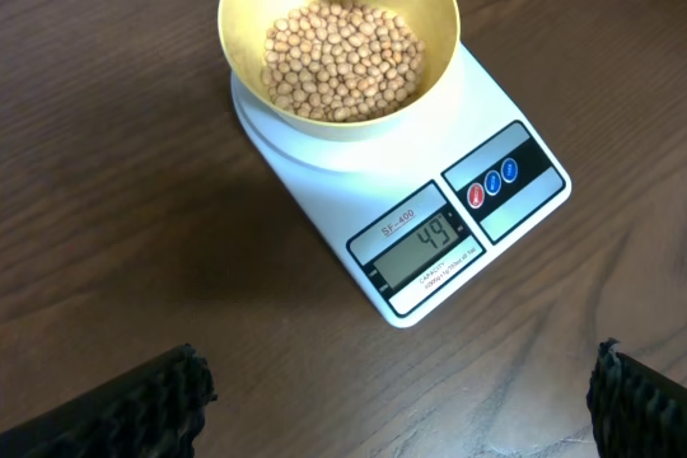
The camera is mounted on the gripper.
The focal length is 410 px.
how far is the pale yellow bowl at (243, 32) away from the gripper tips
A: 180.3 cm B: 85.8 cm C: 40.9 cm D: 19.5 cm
D
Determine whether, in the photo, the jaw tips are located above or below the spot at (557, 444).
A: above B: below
A
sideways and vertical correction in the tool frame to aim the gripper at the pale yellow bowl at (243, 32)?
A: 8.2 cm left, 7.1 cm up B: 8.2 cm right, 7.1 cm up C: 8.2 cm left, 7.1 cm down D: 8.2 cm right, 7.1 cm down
A
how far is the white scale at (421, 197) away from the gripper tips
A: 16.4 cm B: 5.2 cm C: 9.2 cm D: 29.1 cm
A
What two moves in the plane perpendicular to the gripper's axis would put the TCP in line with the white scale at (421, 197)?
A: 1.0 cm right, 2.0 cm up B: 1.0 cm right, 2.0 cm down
B
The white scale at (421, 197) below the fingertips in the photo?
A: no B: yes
A
